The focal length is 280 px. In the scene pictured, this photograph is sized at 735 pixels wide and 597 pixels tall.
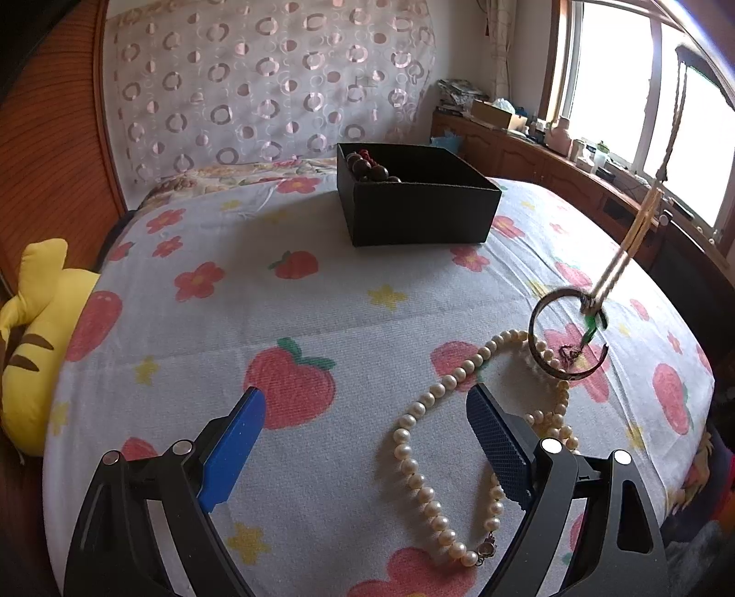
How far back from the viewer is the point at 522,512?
9.4cm

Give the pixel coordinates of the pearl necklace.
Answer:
(440, 441)

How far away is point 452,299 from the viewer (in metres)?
0.19

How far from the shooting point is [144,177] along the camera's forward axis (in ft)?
4.53

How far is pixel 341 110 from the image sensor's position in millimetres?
1642

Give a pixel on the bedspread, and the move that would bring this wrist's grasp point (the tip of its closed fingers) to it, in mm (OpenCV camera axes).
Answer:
[321,321], offset (-27, -29, 40)

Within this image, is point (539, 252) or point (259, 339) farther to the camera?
point (539, 252)

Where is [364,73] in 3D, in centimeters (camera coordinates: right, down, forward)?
(-2.2, -167.5, 145.9)

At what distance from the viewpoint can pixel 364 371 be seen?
148mm

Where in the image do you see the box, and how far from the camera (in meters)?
(426,216), 0.214 meters

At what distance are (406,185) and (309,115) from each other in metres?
1.95

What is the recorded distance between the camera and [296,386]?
5.46 inches

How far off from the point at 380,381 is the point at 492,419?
6.9 cm

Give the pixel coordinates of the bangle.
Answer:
(567, 335)

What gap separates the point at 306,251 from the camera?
218mm

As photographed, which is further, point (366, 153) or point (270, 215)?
point (270, 215)

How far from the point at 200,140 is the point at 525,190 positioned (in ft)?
6.54

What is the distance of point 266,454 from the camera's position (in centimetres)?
11.2

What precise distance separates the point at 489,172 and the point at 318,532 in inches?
76.27

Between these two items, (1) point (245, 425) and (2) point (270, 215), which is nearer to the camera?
(1) point (245, 425)

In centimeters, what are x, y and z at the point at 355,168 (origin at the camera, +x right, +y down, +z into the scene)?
(-0.9, -10.7, 19.2)
